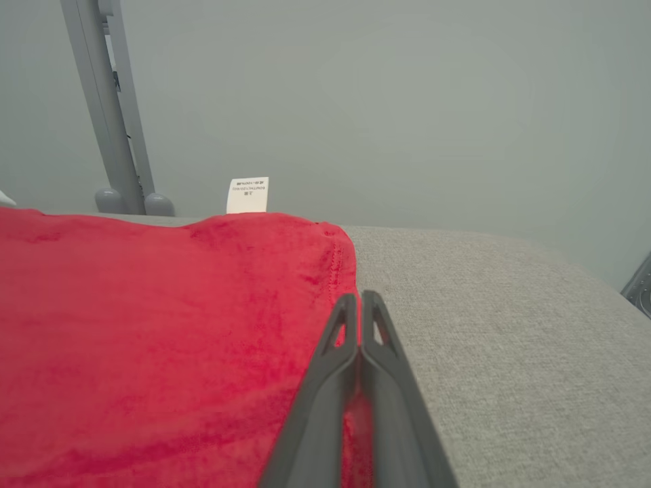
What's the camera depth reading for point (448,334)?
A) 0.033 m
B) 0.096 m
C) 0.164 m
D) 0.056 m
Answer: C) 0.164 m
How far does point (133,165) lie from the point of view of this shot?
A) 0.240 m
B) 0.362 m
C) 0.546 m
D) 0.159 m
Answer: C) 0.546 m
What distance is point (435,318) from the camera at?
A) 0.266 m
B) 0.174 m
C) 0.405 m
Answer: B) 0.174 m
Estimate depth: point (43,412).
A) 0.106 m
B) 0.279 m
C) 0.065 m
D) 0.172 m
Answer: A) 0.106 m
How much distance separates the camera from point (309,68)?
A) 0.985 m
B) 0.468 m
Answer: B) 0.468 m
